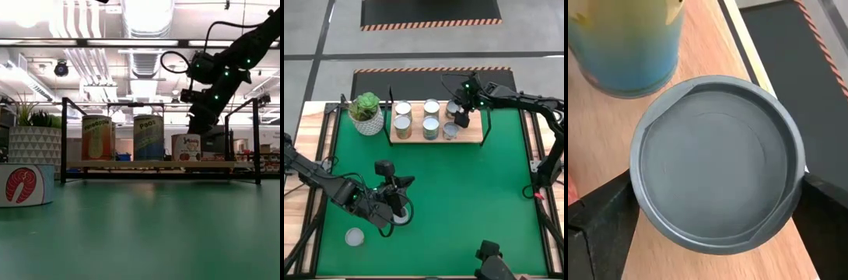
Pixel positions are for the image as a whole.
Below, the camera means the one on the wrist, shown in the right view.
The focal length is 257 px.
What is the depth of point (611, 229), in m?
0.074
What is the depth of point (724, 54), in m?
0.185
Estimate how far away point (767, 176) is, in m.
0.099
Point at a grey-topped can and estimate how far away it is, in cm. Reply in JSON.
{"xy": [717, 163], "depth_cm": 10.0}
